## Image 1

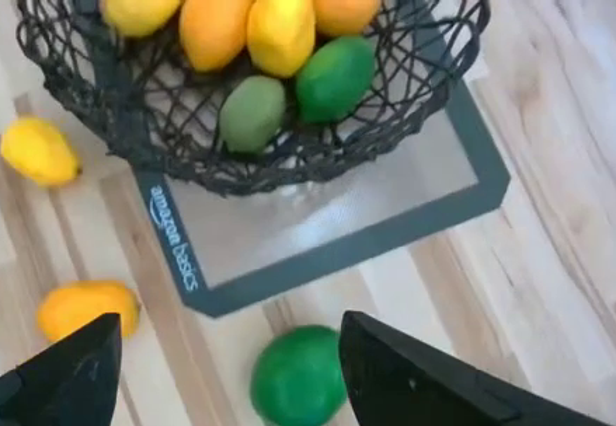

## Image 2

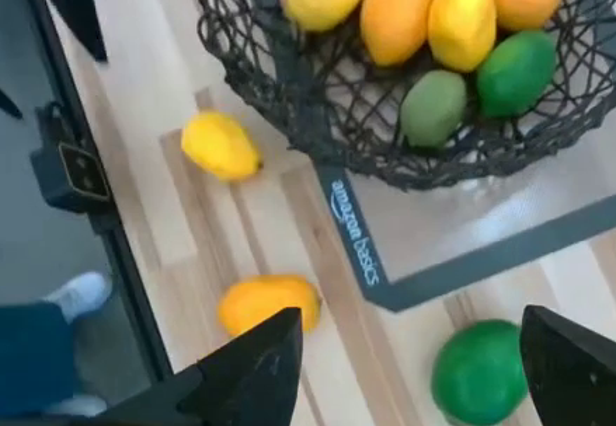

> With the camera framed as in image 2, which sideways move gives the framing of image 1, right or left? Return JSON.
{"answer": "right"}
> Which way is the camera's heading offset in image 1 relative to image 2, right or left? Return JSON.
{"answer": "right"}
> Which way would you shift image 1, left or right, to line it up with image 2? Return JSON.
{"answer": "right"}
